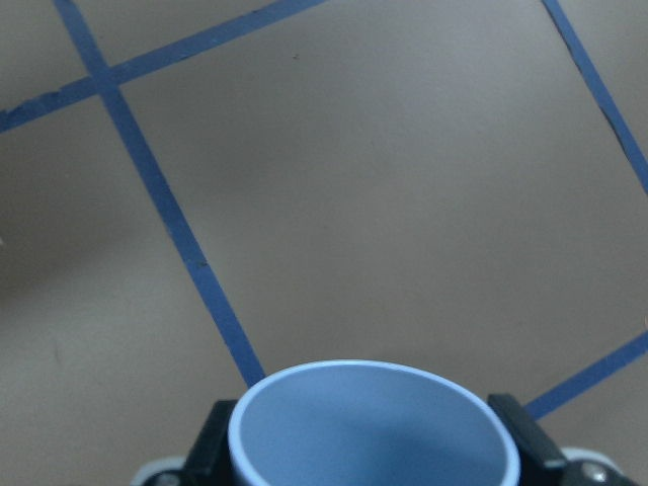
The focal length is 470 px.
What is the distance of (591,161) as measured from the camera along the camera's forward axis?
10.19 inches

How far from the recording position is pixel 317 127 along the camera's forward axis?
23.8 cm

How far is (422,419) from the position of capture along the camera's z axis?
152mm

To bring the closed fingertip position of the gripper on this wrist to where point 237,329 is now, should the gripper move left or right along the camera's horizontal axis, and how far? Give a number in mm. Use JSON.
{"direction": "left", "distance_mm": 54}

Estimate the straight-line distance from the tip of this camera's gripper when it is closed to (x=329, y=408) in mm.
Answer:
11

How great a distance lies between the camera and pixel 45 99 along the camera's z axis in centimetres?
22.0

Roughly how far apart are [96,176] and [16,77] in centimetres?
6.0

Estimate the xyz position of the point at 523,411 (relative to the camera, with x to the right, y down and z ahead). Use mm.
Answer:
(57, 48, 134)

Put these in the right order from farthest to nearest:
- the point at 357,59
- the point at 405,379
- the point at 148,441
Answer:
1. the point at 357,59
2. the point at 148,441
3. the point at 405,379

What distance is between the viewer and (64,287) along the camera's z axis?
213 mm

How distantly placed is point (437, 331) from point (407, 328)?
16mm

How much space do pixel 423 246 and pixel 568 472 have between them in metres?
0.143

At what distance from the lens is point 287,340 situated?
0.736ft

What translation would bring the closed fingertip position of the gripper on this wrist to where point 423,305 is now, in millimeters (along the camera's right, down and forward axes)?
(37, -27, 75)

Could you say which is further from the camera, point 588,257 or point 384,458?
point 588,257

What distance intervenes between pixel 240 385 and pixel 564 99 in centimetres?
23.0

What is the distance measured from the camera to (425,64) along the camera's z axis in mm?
251

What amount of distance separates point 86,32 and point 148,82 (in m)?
0.038

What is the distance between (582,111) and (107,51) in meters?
0.252

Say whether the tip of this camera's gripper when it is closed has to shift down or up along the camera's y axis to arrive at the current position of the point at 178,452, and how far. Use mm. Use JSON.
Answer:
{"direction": "down", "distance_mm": 36}

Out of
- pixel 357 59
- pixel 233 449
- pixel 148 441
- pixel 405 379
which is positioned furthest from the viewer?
pixel 357 59

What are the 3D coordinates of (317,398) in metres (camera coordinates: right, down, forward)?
(-0.003, 0.052, 0.160)

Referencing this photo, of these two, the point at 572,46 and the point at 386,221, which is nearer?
the point at 386,221

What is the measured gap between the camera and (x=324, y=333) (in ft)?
0.745

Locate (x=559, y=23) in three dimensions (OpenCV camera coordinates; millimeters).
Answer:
(133, -126, 266)

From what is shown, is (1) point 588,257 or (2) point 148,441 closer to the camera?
(2) point 148,441

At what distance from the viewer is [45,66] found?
22.2 centimetres
